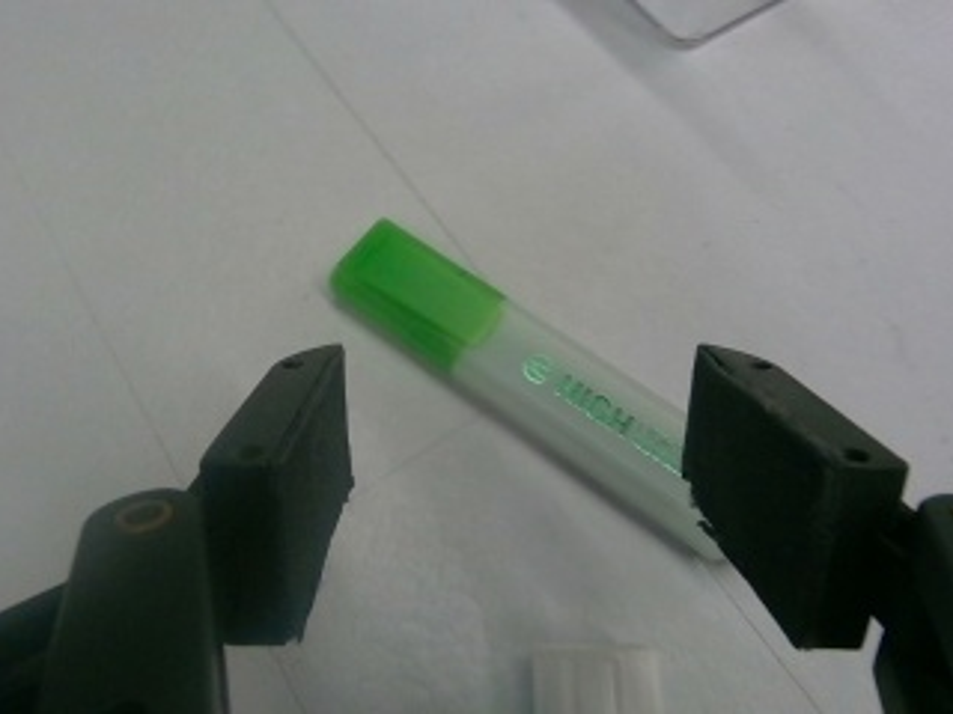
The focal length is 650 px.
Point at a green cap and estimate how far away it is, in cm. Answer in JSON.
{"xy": [397, 281], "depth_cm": 16.1}
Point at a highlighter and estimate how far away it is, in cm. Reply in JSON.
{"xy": [570, 400], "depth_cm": 15.1}
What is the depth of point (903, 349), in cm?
17.6
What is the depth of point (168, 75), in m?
0.199
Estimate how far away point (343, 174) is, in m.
0.188
